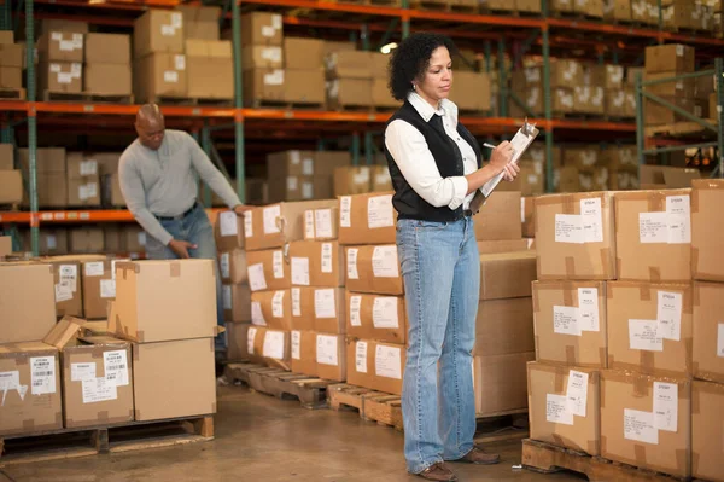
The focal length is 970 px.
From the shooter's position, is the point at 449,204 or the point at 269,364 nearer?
the point at 449,204

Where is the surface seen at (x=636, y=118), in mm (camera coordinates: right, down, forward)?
(3219, -1429, 11430)

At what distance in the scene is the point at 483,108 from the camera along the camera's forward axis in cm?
1070

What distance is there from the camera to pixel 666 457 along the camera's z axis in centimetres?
366

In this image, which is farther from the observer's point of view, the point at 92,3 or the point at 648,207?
the point at 92,3

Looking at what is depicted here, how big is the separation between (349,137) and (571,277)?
7834 millimetres

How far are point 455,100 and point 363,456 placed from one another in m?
6.40

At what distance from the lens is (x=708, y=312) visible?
3562 millimetres

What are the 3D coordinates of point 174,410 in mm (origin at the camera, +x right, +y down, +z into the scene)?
(-980, 883, 5094)

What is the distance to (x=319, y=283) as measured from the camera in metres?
6.30

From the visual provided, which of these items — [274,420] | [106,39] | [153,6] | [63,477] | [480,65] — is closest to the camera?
[63,477]

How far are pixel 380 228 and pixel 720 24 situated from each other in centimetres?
952

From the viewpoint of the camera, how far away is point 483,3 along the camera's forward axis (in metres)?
11.2

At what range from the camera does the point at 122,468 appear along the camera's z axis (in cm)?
466

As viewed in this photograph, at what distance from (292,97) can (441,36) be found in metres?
5.67

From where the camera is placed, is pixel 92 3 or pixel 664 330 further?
pixel 92 3

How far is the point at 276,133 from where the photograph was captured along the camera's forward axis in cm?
1162

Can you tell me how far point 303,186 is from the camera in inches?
400

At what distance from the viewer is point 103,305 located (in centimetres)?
673

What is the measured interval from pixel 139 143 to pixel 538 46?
25.4ft

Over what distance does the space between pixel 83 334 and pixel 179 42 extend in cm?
432

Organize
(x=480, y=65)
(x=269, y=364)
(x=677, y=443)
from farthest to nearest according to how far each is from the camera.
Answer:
(x=480, y=65) → (x=269, y=364) → (x=677, y=443)

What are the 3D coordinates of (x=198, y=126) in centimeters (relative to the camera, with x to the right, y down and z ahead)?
(-173, -121, 1030)
